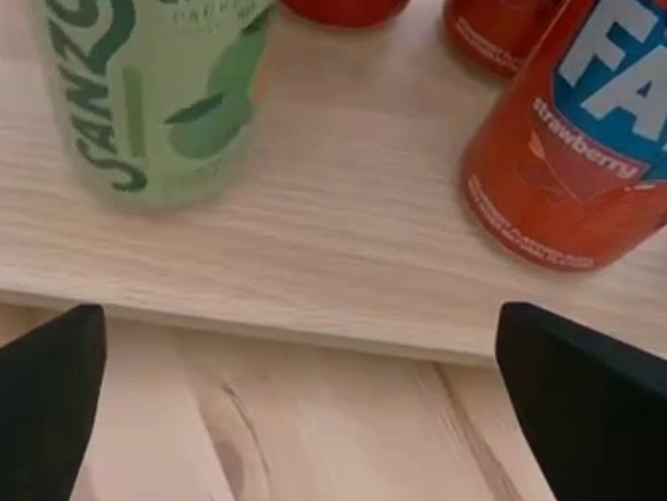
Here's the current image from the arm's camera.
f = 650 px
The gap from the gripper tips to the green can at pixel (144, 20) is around 7.5 centimetres.
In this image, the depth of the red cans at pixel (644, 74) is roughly 14.9 centimetres.
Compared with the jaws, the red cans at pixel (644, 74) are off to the right.
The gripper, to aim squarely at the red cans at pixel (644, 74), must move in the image up.
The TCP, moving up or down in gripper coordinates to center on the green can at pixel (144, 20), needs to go 4.6 centimetres up.
